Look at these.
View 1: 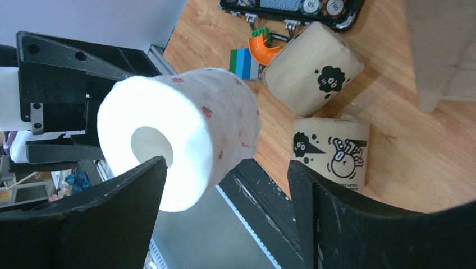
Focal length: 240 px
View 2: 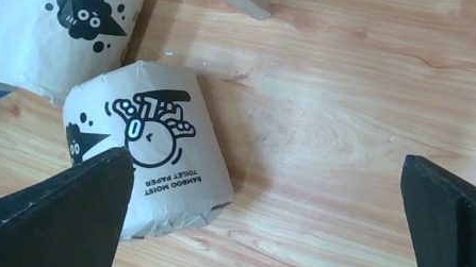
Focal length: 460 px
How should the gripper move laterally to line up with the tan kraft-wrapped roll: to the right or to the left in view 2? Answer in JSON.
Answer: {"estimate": "left"}
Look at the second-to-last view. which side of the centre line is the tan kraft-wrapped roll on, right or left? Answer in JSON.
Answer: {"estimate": "right"}
